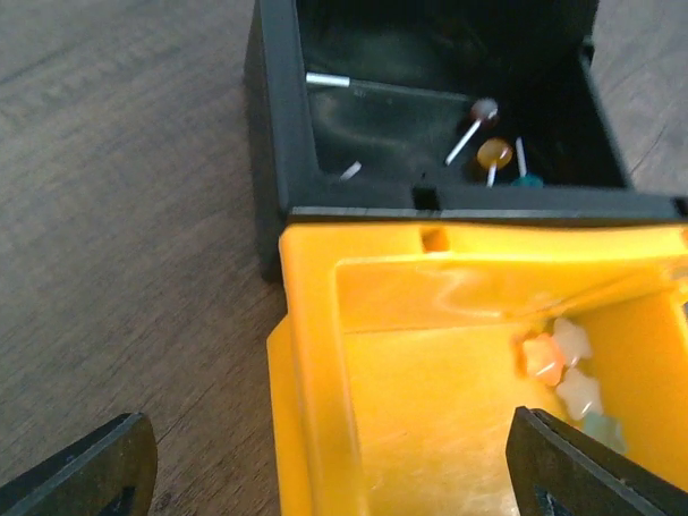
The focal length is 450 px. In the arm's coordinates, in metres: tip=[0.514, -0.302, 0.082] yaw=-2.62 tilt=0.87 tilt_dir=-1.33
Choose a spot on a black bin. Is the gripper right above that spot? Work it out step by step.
Black bin: at (419, 59)
Going straight down, the gripper lands at: (332, 437)
Error right in the picture ~ 0.059 m
Error up in the picture ~ 0.173 m
Picture right, in the arm's axes = (cos(yaw), sin(yaw)) = (cos(-2.62), sin(-2.62)) = (-0.867, -0.498)
Picture up, in the arm's axes = (-sin(yaw), cos(yaw)) = (0.498, -0.867)
Move = error right * picture right + error up * picture up = 0.059 * (-0.867, -0.498) + 0.173 * (0.498, -0.867) = (0.035, -0.179) m
Target = tip + move = (0.514, -0.302) + (0.035, -0.179) = (0.549, -0.481) m
Distance to move = sqrt(0.035**2 + (-0.179)**2) = 0.182 m
Lined up (within 0.02 m)? 0.182 >= 0.02, so no
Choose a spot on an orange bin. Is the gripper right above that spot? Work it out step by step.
Orange bin: at (399, 386)
Going straight down, the gripper lands at: (332, 437)
Error right in the picture ~ 0.047 m
Error up in the picture ~ 0.021 m
Picture right, in the arm's axes = (cos(yaw), sin(yaw)) = (cos(-2.62), sin(-2.62)) = (-0.867, -0.498)
Picture up, in the arm's axes = (-sin(yaw), cos(yaw)) = (0.498, -0.867)
Move = error right * picture right + error up * picture up = 0.047 * (-0.867, -0.498) + 0.021 * (0.498, -0.867) = (-0.030, -0.042) m
Target = tip + move = (0.514, -0.302) + (-0.030, -0.042) = (0.484, -0.344) m
Distance to move = sqrt((-0.030)**2 + (-0.042)**2) = 0.052 m
Lined up (within 0.02 m)? 0.052 >= 0.02, so no
